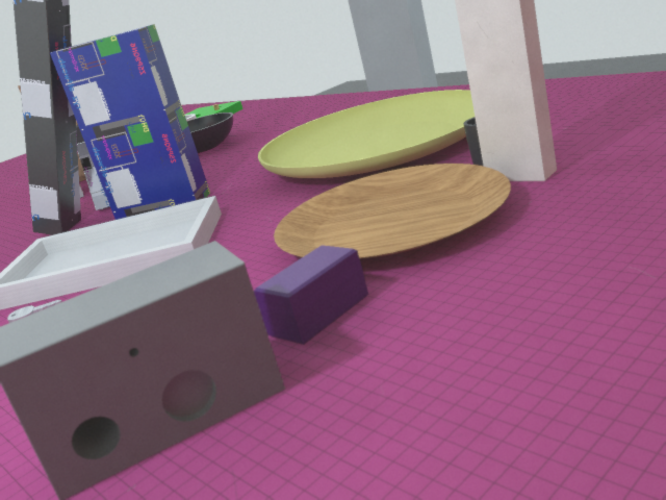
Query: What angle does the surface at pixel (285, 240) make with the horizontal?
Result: 26 deg
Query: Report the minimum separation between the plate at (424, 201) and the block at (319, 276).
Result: 0.5 inches
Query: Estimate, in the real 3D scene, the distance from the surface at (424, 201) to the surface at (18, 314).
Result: 12.0 inches
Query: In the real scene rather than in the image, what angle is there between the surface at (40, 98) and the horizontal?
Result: 90 deg
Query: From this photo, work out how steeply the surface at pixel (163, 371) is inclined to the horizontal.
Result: 90 deg
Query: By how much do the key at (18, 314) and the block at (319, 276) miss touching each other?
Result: 8.2 inches
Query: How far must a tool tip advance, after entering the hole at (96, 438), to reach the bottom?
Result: 1.2 inches
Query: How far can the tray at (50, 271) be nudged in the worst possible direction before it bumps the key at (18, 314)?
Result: 0.6 inches
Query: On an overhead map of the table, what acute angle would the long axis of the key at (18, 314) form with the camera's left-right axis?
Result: 14 deg
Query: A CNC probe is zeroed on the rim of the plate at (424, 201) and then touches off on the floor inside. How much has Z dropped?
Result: 0.4 inches
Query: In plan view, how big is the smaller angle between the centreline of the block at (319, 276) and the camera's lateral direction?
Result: 48 deg
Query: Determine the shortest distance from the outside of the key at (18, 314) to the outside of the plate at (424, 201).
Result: 6.5 inches
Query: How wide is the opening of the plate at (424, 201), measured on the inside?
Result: 6.4 inches
